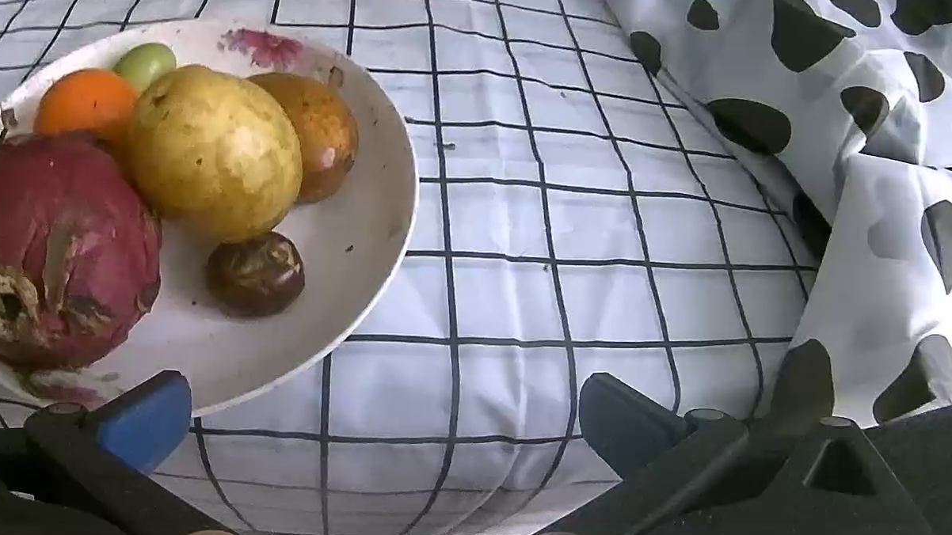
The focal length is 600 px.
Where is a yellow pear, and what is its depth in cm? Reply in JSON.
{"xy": [216, 150], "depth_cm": 16.8}
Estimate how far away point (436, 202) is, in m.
0.258
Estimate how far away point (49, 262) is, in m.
0.145
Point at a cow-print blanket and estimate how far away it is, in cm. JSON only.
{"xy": [870, 39], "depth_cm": 24.4}
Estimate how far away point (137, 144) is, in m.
0.170
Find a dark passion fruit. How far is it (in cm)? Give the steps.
Pixel: (257, 273)
Opposite edges: (209, 290), (303, 264)
Apparent size = √((303 - 209)² + (290 - 264)²) = 98 px
Physical size ≈ 3.5 cm
Depth = focal length · physical size / apparent size = 600 · 3.5 / 98 = 21.4 cm
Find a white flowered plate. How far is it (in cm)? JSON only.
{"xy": [371, 189], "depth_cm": 23.7}
